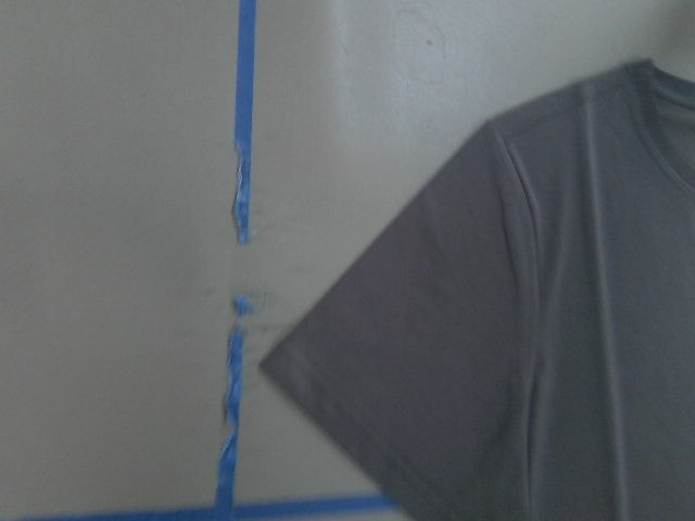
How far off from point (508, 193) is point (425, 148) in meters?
0.07

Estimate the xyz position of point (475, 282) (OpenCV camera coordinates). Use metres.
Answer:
(0.082, 0.013, 0.327)

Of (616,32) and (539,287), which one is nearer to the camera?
(539,287)

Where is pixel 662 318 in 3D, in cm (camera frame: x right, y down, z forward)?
(22.9, 4.0, 36.6)

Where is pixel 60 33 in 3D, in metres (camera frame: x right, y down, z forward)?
(-0.159, -0.127, 0.277)

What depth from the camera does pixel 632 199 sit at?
370mm

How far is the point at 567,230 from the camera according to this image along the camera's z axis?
0.35 meters

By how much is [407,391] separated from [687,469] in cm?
22.1

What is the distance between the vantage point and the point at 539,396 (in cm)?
32.9

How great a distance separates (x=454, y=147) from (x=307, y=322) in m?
0.15

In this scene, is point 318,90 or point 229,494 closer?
point 229,494

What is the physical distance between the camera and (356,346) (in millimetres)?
302

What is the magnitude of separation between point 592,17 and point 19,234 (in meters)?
0.41

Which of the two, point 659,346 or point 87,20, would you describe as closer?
point 87,20

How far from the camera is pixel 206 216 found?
0.942ft

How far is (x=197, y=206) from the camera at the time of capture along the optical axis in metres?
0.29

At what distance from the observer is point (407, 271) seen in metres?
0.32

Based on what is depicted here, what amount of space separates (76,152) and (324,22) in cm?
16.8

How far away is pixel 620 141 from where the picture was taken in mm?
374

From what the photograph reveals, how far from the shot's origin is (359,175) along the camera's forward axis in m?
0.32

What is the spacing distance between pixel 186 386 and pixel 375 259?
5.15 inches

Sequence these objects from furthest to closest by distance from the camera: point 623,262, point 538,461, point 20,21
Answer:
point 623,262, point 538,461, point 20,21

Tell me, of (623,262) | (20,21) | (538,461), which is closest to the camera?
(20,21)
